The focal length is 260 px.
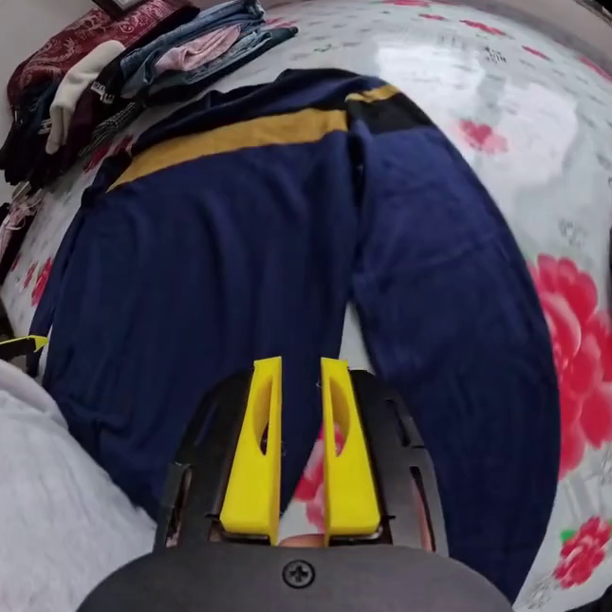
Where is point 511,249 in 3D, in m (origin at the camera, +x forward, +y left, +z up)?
(0.208, -0.190, 0.063)

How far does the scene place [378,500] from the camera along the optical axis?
0.055 meters

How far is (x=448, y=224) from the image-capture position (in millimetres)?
232

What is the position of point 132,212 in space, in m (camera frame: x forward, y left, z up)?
(0.365, 0.269, 0.164)

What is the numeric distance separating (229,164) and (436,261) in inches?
11.30

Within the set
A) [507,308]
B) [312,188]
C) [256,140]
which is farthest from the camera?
[256,140]

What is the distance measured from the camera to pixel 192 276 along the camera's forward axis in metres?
0.275

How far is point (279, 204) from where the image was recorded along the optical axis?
0.281 m

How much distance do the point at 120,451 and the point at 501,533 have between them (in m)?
0.392

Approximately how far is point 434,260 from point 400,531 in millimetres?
220

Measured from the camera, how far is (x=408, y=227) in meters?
0.239

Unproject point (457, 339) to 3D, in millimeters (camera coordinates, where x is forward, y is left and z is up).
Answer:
(194, -122, -21)

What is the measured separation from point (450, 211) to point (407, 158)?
0.271 feet

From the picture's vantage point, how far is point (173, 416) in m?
0.224

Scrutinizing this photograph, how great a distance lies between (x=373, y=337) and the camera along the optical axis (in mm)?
211

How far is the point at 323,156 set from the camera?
29.1cm

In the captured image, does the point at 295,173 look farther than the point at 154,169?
No

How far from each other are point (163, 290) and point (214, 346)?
0.346 feet

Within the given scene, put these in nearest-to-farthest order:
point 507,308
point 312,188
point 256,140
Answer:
1. point 507,308
2. point 312,188
3. point 256,140

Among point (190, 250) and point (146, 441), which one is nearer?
point (146, 441)

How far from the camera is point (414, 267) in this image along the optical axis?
22.5 centimetres

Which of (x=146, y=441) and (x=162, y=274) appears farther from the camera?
(x=162, y=274)

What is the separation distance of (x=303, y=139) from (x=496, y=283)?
0.914 feet
